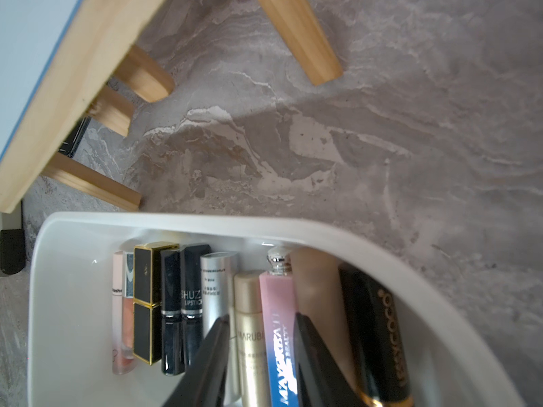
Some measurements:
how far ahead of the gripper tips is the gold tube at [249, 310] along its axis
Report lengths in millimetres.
20 mm in the pointing direction.

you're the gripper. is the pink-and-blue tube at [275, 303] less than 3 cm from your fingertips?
Yes

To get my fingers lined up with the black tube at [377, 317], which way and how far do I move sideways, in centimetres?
Looks like 4.0 cm right.

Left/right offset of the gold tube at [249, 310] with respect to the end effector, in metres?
Looks like 0.013 m left.

